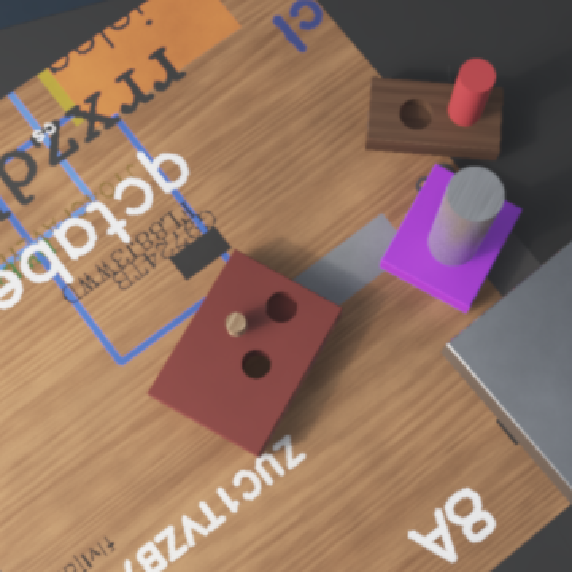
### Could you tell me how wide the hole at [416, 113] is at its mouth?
0.7 inches.

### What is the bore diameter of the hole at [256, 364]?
0.6 inches.

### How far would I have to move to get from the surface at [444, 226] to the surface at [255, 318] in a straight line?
4.1 inches.

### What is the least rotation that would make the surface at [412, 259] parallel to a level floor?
0 deg.

